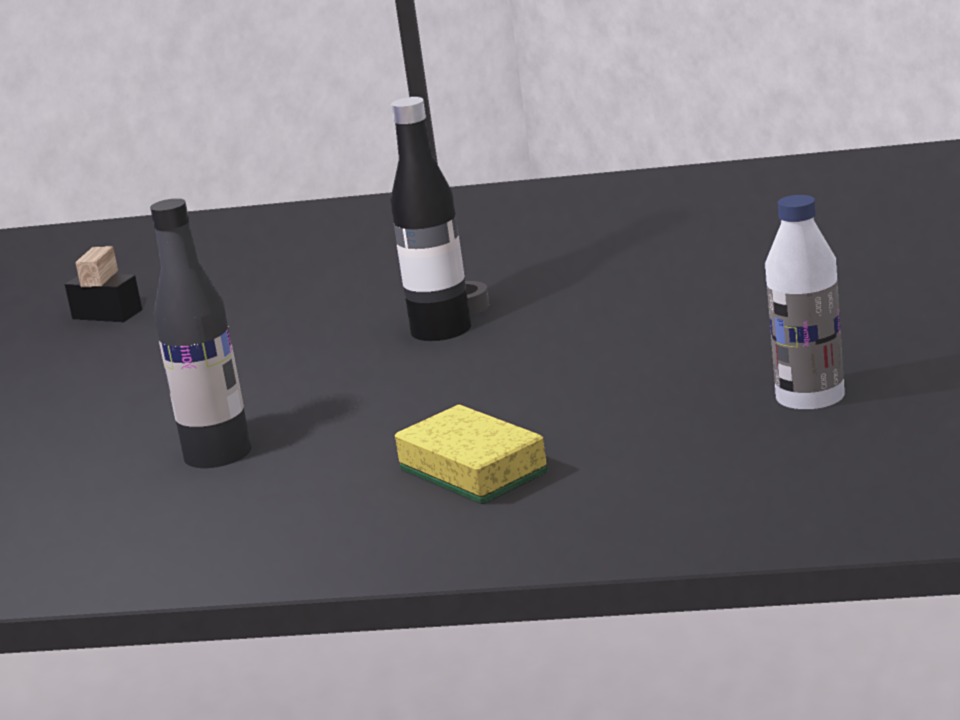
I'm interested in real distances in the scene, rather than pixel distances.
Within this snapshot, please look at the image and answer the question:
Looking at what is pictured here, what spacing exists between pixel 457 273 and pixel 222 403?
0.31m

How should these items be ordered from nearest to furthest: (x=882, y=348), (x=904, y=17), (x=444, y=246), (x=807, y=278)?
(x=807, y=278)
(x=882, y=348)
(x=444, y=246)
(x=904, y=17)

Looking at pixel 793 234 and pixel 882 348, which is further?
pixel 882 348

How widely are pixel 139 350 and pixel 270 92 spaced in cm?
242.2

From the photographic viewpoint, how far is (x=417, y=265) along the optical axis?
6.228 ft

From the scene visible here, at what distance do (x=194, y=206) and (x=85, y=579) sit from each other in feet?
9.12

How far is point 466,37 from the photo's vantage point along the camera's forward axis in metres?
4.72

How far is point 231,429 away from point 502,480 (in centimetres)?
26.4

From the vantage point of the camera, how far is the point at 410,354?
190.3 centimetres

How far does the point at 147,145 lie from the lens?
4163 millimetres

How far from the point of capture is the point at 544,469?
1625mm

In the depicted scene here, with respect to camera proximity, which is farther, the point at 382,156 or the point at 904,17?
the point at 382,156

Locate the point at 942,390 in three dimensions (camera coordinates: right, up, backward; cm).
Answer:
(38.9, -2.6, -167.5)

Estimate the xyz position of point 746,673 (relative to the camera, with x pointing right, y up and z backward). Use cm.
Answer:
(39.6, -46.5, -295.9)

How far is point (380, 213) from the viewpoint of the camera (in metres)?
2.32

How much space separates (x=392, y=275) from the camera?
6.938 feet

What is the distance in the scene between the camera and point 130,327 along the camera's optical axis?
2.07 m

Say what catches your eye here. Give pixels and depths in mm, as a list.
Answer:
- sponge (471, 453): 1602 mm
